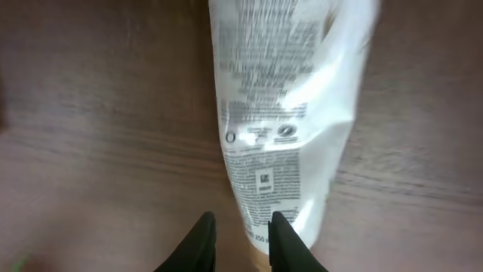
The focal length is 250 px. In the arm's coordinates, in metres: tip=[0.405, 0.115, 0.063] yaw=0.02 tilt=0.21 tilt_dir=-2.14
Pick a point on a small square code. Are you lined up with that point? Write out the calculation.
Small square code: at (266, 180)
Where the gripper would land: (247, 164)
Offset right in the picture ~ 0.010 m
Offset up in the picture ~ -0.009 m
Picture right, in the arm's axes = (cos(yaw), sin(yaw)) = (cos(0.02), sin(0.02)) = (1.000, 0.020)
Picture up, in the arm's axes = (-sin(yaw), cos(yaw)) = (-0.020, 1.000)
Move = offset right * picture right + offset up * picture up = 0.010 * (1.000, 0.020) + (-0.009) * (-0.020, 1.000) = (0.010, -0.009) m
New position = tip + move = (0.405, 0.115) + (0.010, -0.009) = (0.415, 0.106) m
Length of the move = sqrt(0.010**2 + (-0.009)**2) = 0.013 m
Lined up (within 0.02 m)? 0.013 < 0.02, so yes
